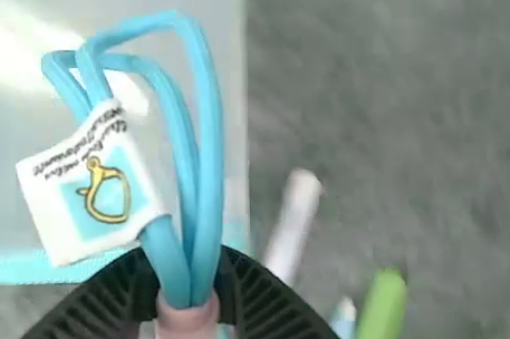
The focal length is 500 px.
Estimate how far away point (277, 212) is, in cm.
21.9
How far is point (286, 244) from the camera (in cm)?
21.1
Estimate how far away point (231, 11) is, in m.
0.22
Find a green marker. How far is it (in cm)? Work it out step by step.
Pixel: (379, 328)
Edges: (361, 313), (402, 325)
Size in the image = √((402 − 361)² + (325 − 313)²) = 43 px
Physical size ≈ 1.8 cm
Depth = focal length × physical size / size in the image = 500 × 1.8 / 43 = 20.9 cm
